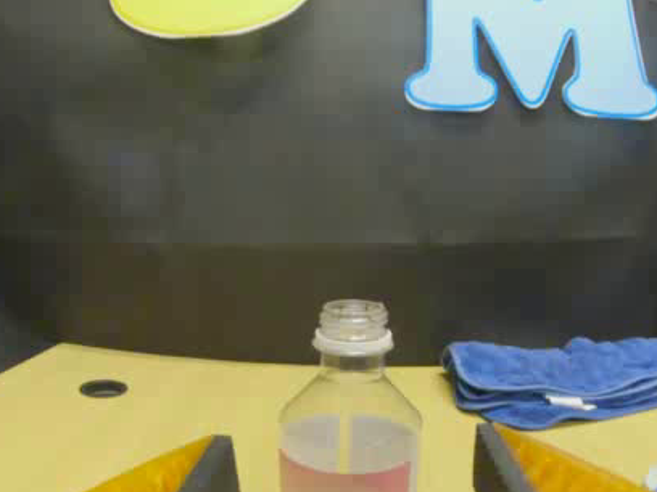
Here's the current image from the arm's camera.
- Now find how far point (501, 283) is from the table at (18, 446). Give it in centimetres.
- ~59.9 centimetres
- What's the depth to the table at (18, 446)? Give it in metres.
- ~0.384 metres
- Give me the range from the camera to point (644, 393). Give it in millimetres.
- ~492 millimetres
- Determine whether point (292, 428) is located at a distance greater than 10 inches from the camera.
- nope
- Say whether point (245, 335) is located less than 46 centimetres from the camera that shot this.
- nope
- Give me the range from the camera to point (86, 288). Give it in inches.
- ~25.6 inches
